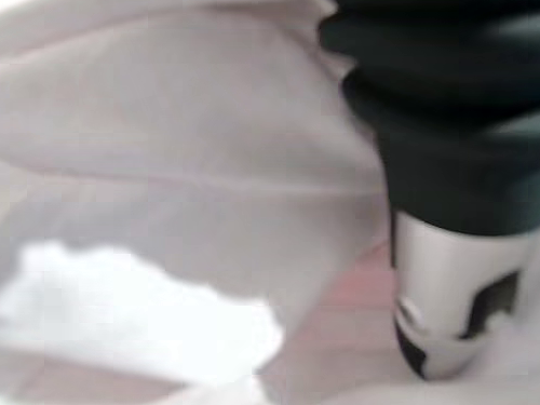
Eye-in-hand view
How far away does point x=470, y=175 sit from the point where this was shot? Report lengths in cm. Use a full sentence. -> The range from the camera to point x=470, y=175 is 7.1 centimetres.
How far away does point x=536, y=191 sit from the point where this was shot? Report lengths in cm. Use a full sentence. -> The range from the camera to point x=536, y=191 is 7.2 centimetres.
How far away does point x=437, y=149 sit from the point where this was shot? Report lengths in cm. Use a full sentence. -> The range from the camera to point x=437, y=149 is 6.9 centimetres.
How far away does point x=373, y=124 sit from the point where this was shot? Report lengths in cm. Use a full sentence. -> The range from the camera to point x=373, y=124 is 7.6 centimetres.
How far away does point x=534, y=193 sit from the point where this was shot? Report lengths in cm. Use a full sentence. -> The range from the camera to point x=534, y=193 is 7.2 centimetres.
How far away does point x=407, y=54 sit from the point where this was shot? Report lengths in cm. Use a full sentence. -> The range from the camera to point x=407, y=54 is 6.3 centimetres.
